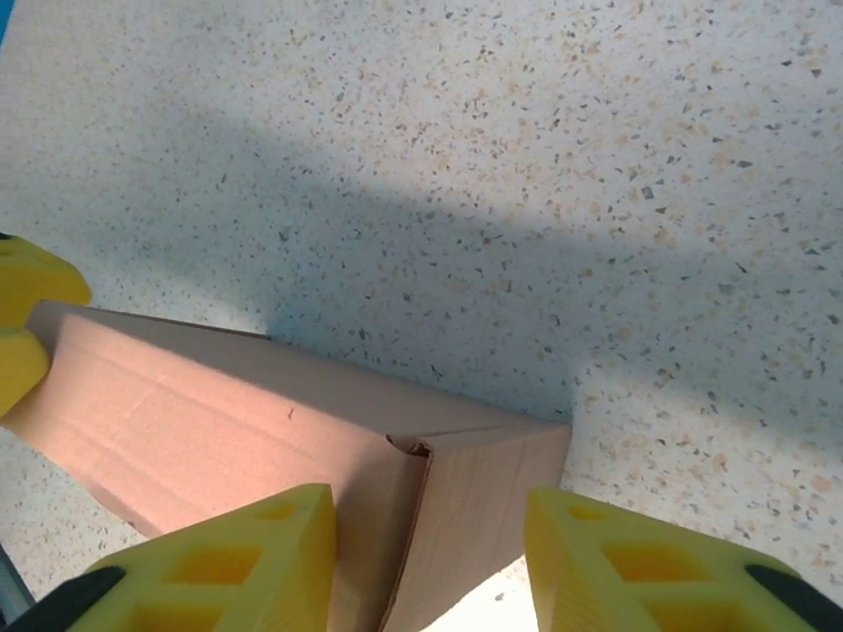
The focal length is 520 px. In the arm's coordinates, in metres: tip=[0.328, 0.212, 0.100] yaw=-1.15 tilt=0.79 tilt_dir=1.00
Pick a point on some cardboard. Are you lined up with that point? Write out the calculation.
Cardboard: at (182, 421)
Where the gripper would land, going straight down: (431, 512)
Error right in the image ≈ -0.063 m
Error up in the image ≈ 0.016 m
Image right, in the arm's axes = (cos(yaw), sin(yaw)) = (cos(-1.15), sin(-1.15)) = (0.408, -0.913)
Image up, in the arm's axes = (-sin(yaw), cos(yaw)) = (0.913, 0.408)
Move = error right × image right + error up × image up = -0.063 × (0.408, -0.913) + 0.016 × (0.913, 0.408) = (-0.011, 0.064) m
New position = tip + move = (0.328, 0.212) + (-0.011, 0.064) = (0.317, 0.276) m
Length of the move = √((-0.011)² + 0.064²) = 0.065 m
Lined up (within 0.02 m)? 0.065 ≥ 0.02, so no
